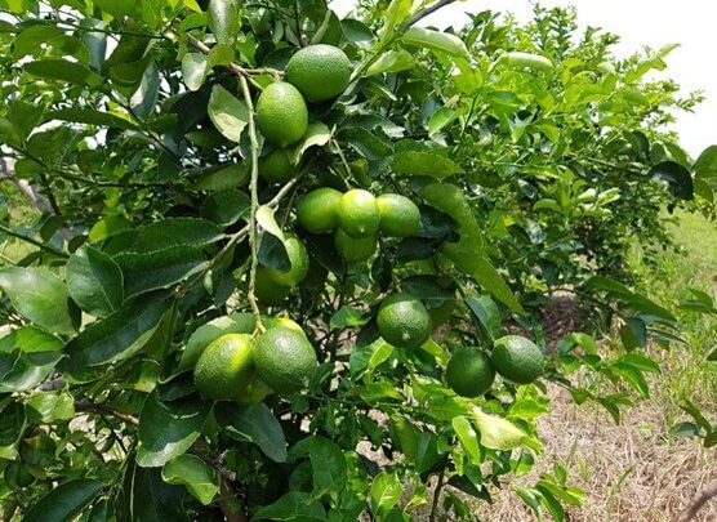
Question: Please report the distance between the lens and the green lime @ (285,360).
Answer: 0.828m.

Question: Please report the distance between the lens and the fruit stem @ (254,203).
Answer: 0.872m.

Question: Please report the distance between the lens and the green leaf @ (116,333).
Answer: 0.848m.

Question: Please report the distance between the lens and the spot at (98,349).
Answer: 0.842m.

Question: Please report the distance between the lens and the spot at (274,150).
Answer: 0.966m.

Question: Please report the distance between the lens and the spot at (123,317).
Answer: 0.851m.

